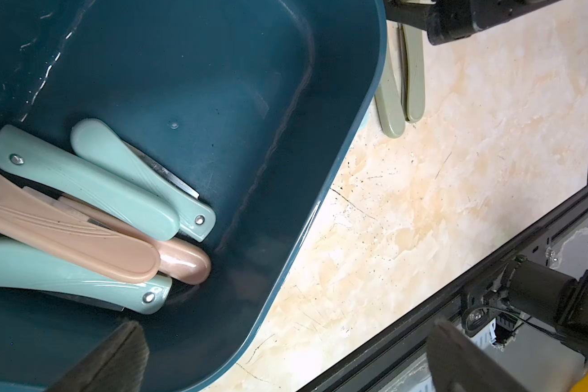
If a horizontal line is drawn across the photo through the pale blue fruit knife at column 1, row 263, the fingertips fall below it.
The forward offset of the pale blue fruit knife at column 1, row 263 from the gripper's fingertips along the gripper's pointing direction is 5 centimetres.
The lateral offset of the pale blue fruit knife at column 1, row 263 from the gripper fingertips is 13 centimetres left.
